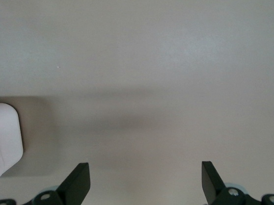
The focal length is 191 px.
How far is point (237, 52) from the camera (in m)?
0.54
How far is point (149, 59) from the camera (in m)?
0.54
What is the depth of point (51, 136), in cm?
58.5
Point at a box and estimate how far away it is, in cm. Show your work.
Pixel: (10, 140)
Edge pixels: (11, 106), (11, 167)
Size in pixels = 167 - 106 = 61 px
Real size ≈ 17.4 cm
Depth = focal length · real size / size in pixels = 191 · 17.4 / 61 = 54.5 cm
